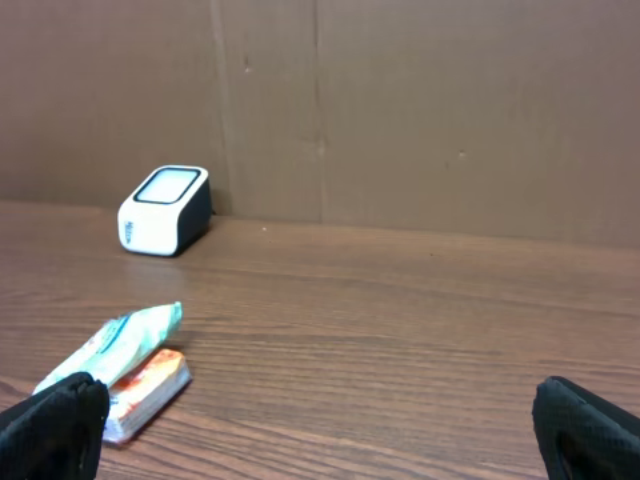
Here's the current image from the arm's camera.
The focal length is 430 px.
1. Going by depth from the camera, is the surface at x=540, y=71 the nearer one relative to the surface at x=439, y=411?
No
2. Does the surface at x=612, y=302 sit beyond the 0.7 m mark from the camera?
No
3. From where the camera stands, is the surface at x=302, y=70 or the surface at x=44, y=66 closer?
The surface at x=302, y=70
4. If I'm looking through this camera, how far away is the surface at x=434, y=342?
Approximately 0.398 m
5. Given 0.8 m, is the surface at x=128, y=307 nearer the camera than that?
Yes
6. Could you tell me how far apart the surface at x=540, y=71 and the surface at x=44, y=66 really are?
Approximately 0.721 m
